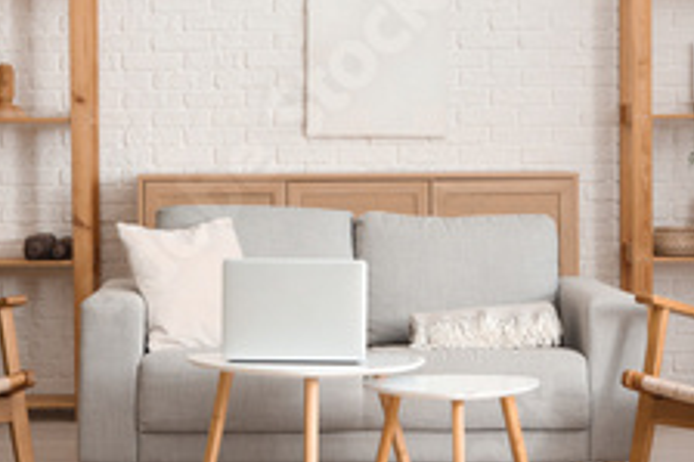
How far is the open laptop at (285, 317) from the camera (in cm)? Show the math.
Endpoints: (221, 311), (368, 311)
Physical span ≈ 38.8 cm
Apparent span = 368 − 221 = 147 px
Focal length ≈ 1530 px
Depth = focal length × physical span ÷ apparent span = 1530 × 38.8 ÷ 147 = 403.8 cm
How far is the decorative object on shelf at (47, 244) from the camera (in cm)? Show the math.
Endpoints: (22, 246), (72, 246)
Physical span ≈ 20.8 cm
Apparent span = 72 − 22 = 50 px
Depth = focal length × physical span ÷ apparent span = 1530 × 20.8 ÷ 50 = 636.5 cm
